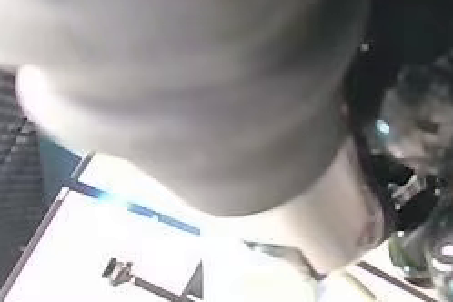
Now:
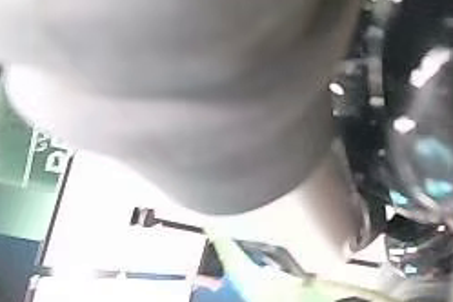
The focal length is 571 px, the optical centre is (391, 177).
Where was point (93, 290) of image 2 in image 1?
[116, 218]
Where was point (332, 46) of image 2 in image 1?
moved
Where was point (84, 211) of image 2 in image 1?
hidden
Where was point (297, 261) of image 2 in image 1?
on the gripper
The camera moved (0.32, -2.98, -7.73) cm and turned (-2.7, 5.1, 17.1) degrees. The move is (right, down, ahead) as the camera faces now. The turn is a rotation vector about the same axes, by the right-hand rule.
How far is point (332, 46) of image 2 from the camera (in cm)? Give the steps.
Match in image 1: it moved, so can't triangulate
Estimated depth ≈ 6.9 cm
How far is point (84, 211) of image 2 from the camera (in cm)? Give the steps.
Match in image 1: hidden, so can't triangulate
Estimated depth ≈ 119.1 cm
